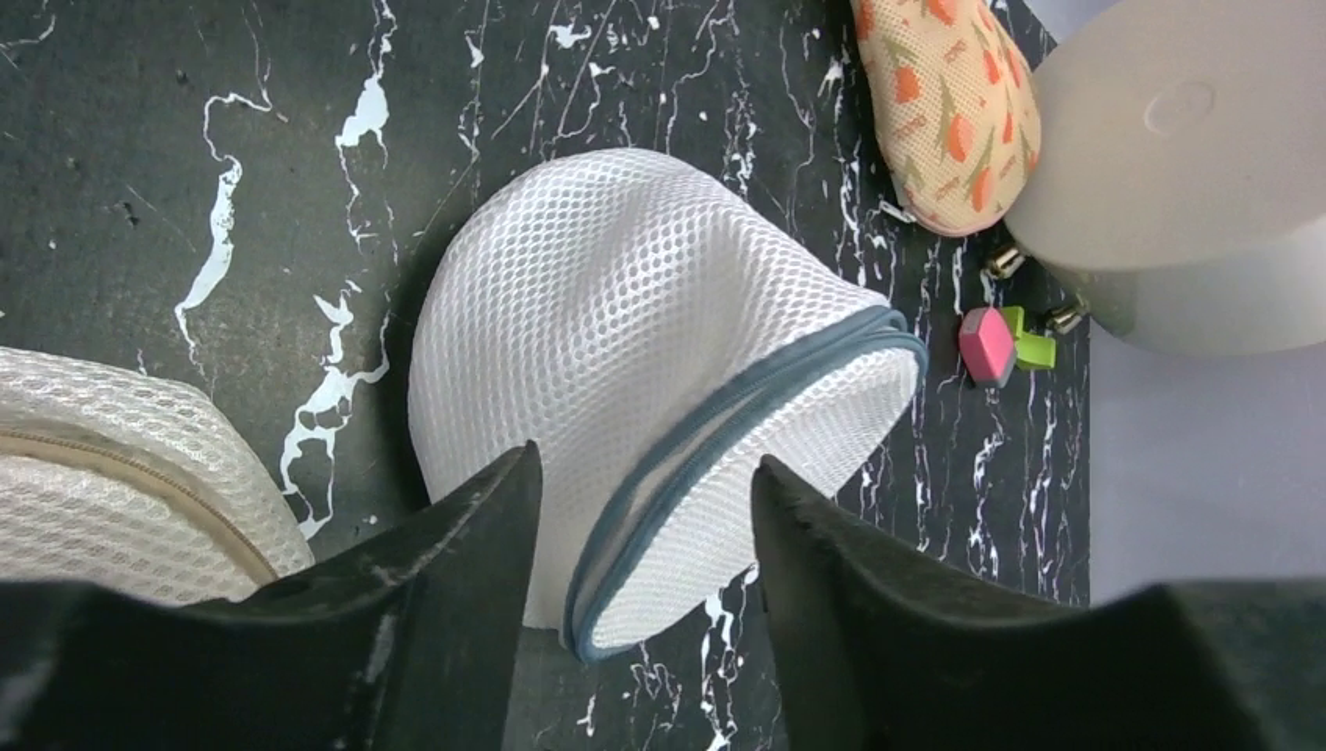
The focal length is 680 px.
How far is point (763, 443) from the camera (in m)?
0.186
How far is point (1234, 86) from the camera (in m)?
0.414
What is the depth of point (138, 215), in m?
0.187
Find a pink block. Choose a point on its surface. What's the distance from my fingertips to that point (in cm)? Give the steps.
Where the fingertips would meet: pixel (642, 467), depth ≈ 14.9 cm
Pink block: pixel (987, 348), depth ≈ 48.5 cm
Ahead = object depth - fingertip depth = 48.5 - 14.9 = 33.6 cm
Right of the fingertips ≈ 24.4 cm
Down from the fingertips ≈ -4.3 cm
Straight-line distance = √(ahead² + right² + down²) = √(33.6² + 24.4² + (-4.3)²) = 41.7 cm
